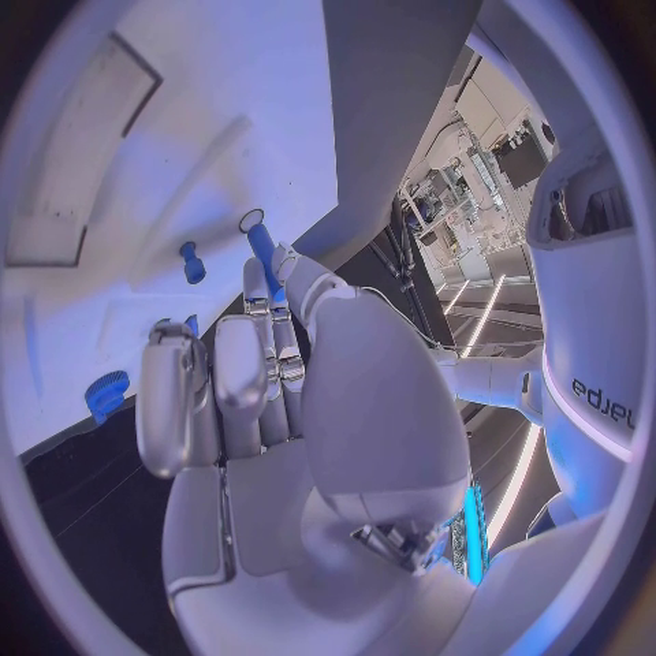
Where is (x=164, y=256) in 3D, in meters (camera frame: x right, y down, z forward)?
(-0.098, -0.036, 0.088)

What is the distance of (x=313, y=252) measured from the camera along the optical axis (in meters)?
0.310

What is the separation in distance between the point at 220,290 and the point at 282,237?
82 mm

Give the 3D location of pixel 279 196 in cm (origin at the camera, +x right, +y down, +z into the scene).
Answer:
(-3.3, -8.3, 13.0)

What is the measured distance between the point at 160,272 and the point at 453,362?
523 mm

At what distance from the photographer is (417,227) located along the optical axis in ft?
8.834

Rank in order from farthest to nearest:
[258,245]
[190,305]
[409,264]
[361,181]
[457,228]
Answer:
[457,228]
[409,264]
[361,181]
[190,305]
[258,245]

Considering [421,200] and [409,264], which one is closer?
[409,264]

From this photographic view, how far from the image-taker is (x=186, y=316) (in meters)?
0.162

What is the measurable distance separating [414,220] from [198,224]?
3.265 meters

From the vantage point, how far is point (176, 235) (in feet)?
0.277

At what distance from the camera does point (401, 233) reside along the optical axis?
58.2 centimetres

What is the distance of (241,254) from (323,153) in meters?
0.101

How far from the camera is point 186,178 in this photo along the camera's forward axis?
63mm

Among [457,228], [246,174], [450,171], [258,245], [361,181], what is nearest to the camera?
[246,174]

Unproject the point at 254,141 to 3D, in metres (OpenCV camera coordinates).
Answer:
(-0.036, -0.080, 0.076)

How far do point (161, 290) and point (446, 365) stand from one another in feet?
1.685

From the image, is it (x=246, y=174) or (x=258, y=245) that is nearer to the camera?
(x=246, y=174)

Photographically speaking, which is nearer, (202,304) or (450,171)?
(202,304)

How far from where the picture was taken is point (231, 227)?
117 millimetres

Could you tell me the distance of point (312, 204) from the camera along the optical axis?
0.573 ft

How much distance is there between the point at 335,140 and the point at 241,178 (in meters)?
0.076

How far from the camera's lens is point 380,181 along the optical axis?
231 millimetres
